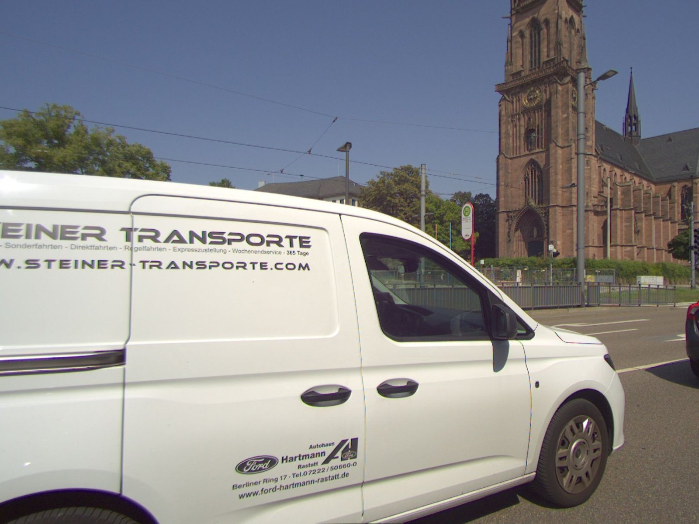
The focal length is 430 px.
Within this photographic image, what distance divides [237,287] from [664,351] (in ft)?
27.6

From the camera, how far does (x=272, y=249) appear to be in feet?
6.09

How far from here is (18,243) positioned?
1522mm

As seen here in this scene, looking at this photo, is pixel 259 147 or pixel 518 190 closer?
pixel 259 147

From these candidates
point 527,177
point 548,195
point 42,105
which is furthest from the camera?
point 527,177

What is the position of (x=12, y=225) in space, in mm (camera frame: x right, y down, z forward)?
(-1127, -116, 1516)

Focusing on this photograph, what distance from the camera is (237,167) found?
188 centimetres

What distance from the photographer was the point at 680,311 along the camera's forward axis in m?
5.40

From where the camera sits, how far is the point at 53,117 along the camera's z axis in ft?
5.30

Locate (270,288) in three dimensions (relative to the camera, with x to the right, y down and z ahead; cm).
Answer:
(-32, 10, 175)

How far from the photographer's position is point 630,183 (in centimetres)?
7139

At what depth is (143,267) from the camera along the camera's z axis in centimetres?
164

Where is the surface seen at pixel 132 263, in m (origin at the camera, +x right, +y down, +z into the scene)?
(-0.77, 0.00, 1.57)

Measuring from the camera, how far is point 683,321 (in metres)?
5.42

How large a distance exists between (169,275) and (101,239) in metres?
0.27

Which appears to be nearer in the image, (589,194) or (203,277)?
(203,277)

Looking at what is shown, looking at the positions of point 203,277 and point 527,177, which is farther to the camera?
point 527,177

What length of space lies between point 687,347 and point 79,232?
21.4 feet

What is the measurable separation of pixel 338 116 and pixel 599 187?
268ft

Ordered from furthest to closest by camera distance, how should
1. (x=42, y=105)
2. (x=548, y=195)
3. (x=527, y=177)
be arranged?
(x=527, y=177) → (x=548, y=195) → (x=42, y=105)

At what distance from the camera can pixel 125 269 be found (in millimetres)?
1594

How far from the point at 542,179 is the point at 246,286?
7418 centimetres

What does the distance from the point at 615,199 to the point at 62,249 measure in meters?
80.7
